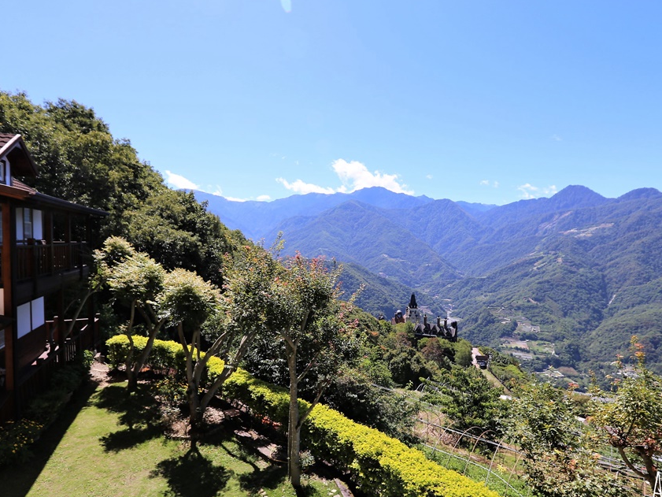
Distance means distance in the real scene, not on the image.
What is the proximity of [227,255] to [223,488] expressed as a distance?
6.31 metres

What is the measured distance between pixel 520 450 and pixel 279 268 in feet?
22.2

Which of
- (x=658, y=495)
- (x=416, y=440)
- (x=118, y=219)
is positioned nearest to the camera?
(x=658, y=495)

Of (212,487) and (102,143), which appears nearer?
(212,487)

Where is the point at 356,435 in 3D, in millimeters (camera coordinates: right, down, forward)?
(696, 5024, 8921)

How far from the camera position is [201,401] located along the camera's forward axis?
40.4 feet

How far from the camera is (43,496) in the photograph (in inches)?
301

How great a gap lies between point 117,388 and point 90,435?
397 cm

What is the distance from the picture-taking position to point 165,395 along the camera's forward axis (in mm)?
12967

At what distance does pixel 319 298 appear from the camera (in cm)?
814

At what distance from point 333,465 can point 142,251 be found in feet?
67.7

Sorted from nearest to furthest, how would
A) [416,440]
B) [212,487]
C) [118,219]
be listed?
[212,487] < [416,440] < [118,219]

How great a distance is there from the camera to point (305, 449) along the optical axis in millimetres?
10113

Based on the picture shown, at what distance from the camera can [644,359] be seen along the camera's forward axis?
6559 millimetres

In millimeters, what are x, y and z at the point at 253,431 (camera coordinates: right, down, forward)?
(-2668, 6338, 11684)

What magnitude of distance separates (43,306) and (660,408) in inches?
829

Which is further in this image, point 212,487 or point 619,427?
point 212,487

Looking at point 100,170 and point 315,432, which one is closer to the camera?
point 315,432

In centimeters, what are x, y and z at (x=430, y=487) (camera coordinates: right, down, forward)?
(214, 509, 698)

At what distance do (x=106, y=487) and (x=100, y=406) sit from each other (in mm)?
5168

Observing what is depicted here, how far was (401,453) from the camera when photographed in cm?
813

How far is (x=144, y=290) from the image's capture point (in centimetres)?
1190

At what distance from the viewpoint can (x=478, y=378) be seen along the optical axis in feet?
61.9
